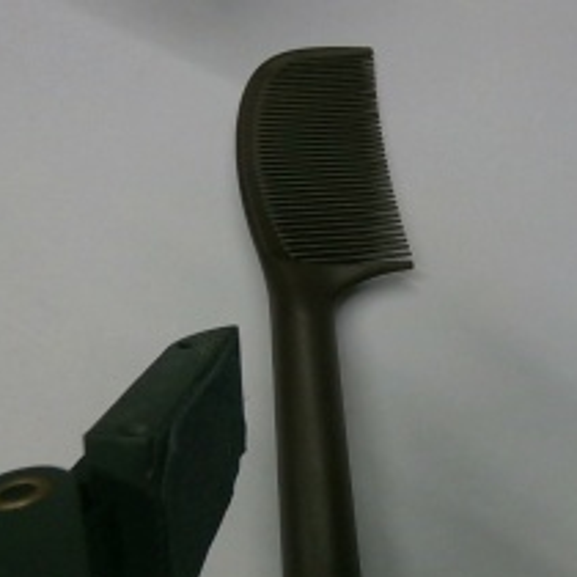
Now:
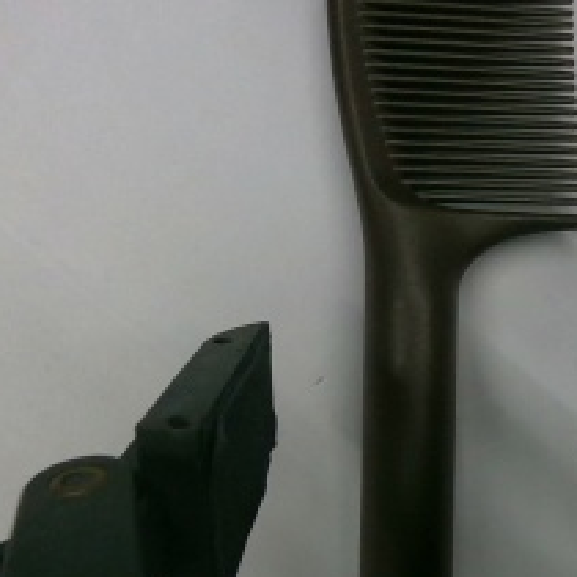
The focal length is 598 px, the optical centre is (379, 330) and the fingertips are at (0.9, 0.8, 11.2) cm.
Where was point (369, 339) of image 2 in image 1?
[276, 367]
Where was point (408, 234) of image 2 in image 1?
[293, 280]
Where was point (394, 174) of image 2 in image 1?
[278, 238]
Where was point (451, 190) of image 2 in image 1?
[319, 247]
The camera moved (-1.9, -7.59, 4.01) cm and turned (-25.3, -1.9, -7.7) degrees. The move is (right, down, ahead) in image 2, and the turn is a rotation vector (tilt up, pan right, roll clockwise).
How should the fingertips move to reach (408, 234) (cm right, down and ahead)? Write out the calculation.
Same point in image 1: (293, 280)
Lens distortion: small
Without the rotation = (293, 280) rotated by (25.3, 1.9, 7.7) degrees = (330, -27)
Parallax in y = -27 − 234 = -261 px
Pixels from centre = -27 − 330 = -357 px
Depth = (focal length × move down − pixels from centre × move ahead) ÷ parallax = (598 × (-7.59) − (-357) × 4.01) ÷ (-261) = (-4538.82 − (-1431.57)) ÷ (-261) = -3107.25 ÷ (-261) = 11.9 cm
Right of the camera = (x − centre x) × depth ÷ focal length = (408 − 379) × 11.9 ÷ 598 = 0.6 cm
Down from the camera = (y − centre y) × depth ÷ focal length = (234 − 330) × 11.9 ÷ 598 = -1.9 cm
From the fingertips = (right, down, depth) − fingertips = (0.6, -1.9, 11.9) − (0.9, 0.8, 11.2) = (-0.3, -2.7, 0.7) cm
Between the fingers? no
